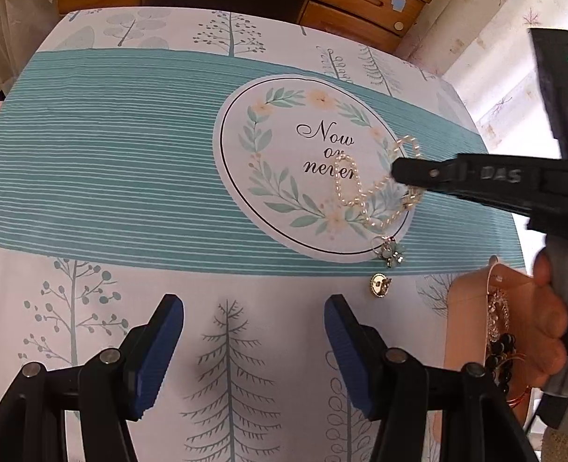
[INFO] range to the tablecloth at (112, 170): 0.185 m
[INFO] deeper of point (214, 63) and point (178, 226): point (214, 63)
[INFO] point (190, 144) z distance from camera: 0.213 m
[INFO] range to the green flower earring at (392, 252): 0.234 m
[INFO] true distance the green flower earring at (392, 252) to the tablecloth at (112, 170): 0.235 m
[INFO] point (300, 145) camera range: 0.247 m
